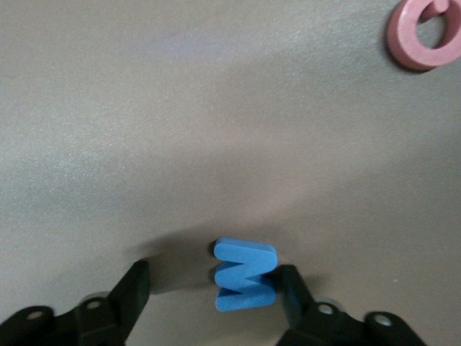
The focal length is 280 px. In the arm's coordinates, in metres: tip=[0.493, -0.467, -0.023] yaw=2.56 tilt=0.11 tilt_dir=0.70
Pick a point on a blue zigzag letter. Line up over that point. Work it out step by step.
Blue zigzag letter: pixel (245, 290)
Spot straight below the gripper: (215, 281)
Gap right in the picture ≈ 0.018 m
Gap up in the picture ≈ 0.009 m (measured in the arm's xy plane; from this camera angle, the point appears below the landing spot)
Picture right, in the arm's axes = (cos(yaw), sin(yaw)) = (cos(2.56), sin(2.56)) = (-0.836, 0.549)
Picture up, in the arm's axes = (-sin(yaw), cos(yaw)) = (-0.549, -0.836)
Move = gap right × picture right + gap up × picture up = 0.018 × (-0.836, 0.549) + 0.009 × (-0.549, -0.836) = (-0.020, 0.002) m
Goal = tip + move = (0.493, -0.467) + (-0.020, 0.002) = (0.473, -0.465) m
Distance to move = √((-0.020)² + 0.002²) = 0.02010 m
Lined up already (within 0.02 m)? 0.02010 ≥ 0.02, so no
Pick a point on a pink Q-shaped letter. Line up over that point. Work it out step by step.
Pink Q-shaped letter: pixel (410, 53)
Spot straight below the gripper: (215, 281)
Gap right in the picture ≈ 0.088 m
Gap up in the picture ≈ 0.120 m
Picture right, in the arm's axes = (cos(yaw), sin(yaw)) = (cos(2.56), sin(2.56)) = (-0.836, 0.549)
Picture up, in the arm's axes = (-sin(yaw), cos(yaw)) = (-0.549, -0.836)
Move = gap right × picture right + gap up × picture up = 0.088 × (-0.836, 0.549) + 0.120 × (-0.549, -0.836) = (-0.139, -0.052) m
Goal = tip + move = (0.493, -0.467) + (-0.139, -0.052) = (0.354, -0.519) m
Distance to move = √((-0.139)² + (-0.052)²) = 0.148 m
Lined up already (within 0.02 m)? 0.148 ≥ 0.02, so no
